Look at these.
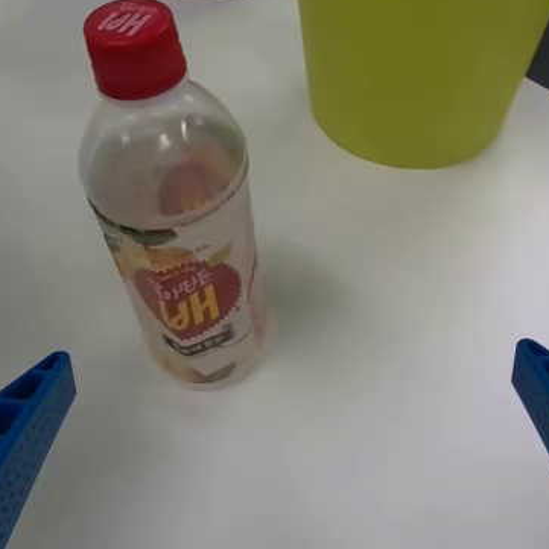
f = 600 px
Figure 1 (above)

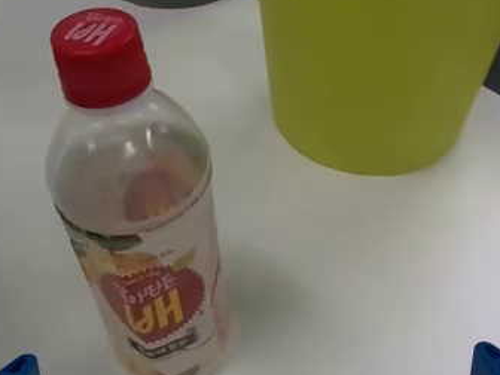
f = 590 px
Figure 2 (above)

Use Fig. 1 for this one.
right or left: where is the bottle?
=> Left
